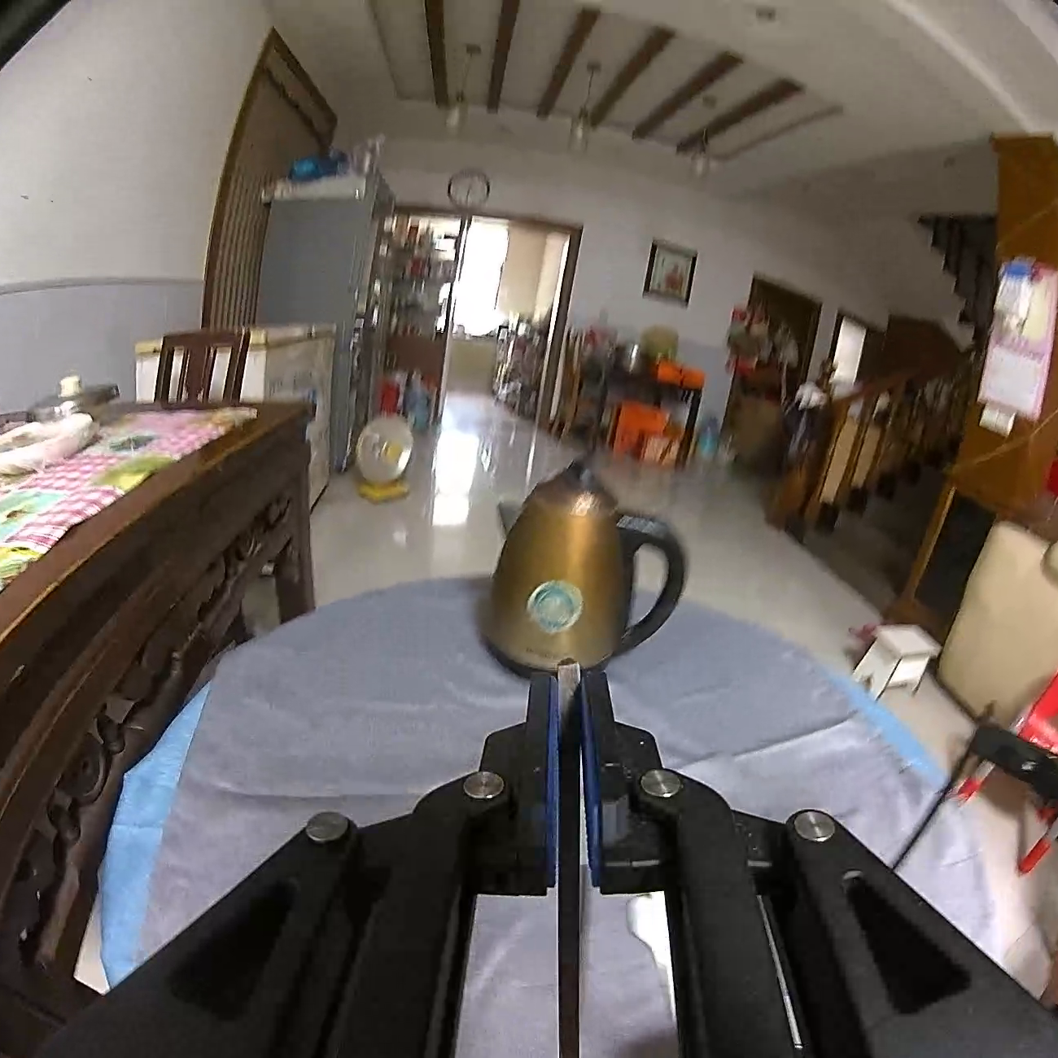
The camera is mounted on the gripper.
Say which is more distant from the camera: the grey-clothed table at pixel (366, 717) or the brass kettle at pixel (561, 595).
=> The brass kettle.
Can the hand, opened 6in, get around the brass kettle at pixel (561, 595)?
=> No.
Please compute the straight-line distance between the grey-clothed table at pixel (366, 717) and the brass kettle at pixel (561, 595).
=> Approx. 23.0cm.
